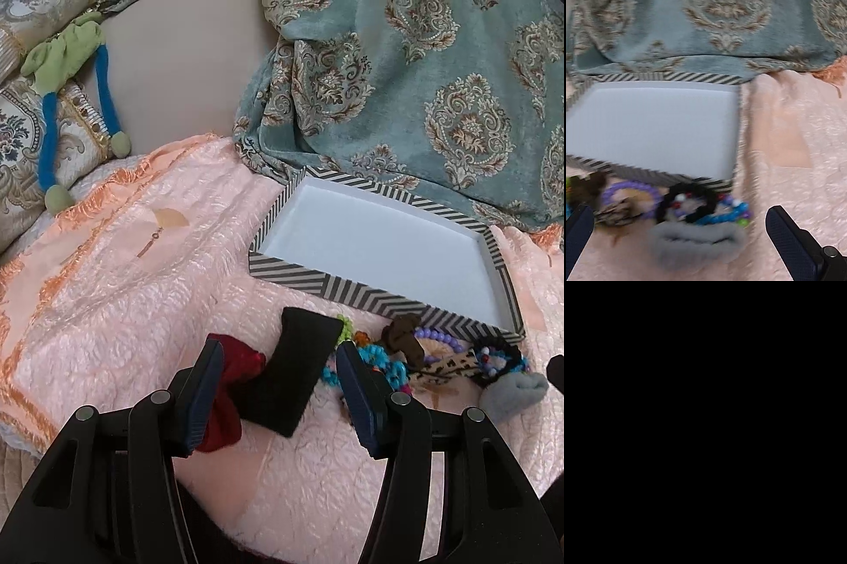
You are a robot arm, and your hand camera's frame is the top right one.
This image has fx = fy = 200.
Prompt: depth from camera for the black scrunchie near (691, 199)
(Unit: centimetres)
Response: 22.0

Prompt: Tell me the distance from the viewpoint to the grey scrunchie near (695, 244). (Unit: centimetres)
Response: 14.9

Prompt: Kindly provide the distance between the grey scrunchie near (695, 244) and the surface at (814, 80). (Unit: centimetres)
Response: 40.6

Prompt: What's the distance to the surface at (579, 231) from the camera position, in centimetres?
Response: 7.6

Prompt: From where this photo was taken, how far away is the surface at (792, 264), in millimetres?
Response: 73

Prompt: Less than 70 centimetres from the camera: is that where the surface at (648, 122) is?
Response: yes

